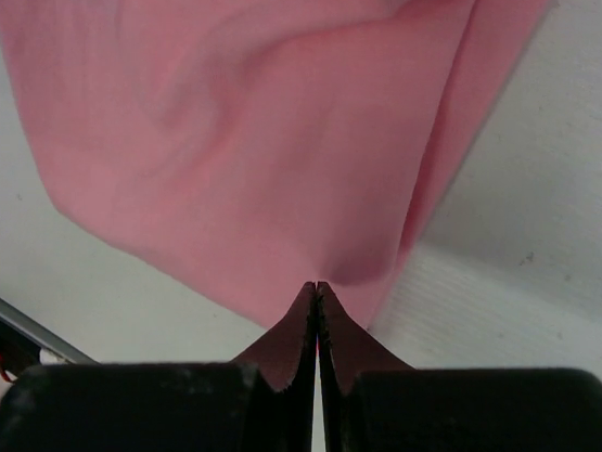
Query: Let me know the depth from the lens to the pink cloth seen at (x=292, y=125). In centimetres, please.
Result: I'd estimate 15.2 cm.
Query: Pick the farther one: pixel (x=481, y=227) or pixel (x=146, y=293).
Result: Pixel (x=146, y=293) is the more distant one.
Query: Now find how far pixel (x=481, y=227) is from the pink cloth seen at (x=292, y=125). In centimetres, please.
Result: The distance is about 7.6 cm.
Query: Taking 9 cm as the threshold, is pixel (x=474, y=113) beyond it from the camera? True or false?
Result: True.
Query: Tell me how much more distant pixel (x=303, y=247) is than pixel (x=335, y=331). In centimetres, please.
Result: Pixel (x=303, y=247) is 7.9 cm farther back.
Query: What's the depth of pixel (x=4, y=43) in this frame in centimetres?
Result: 19.8 cm from the camera.
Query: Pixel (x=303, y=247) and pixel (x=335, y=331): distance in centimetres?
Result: Around 8.1 cm, point to point.
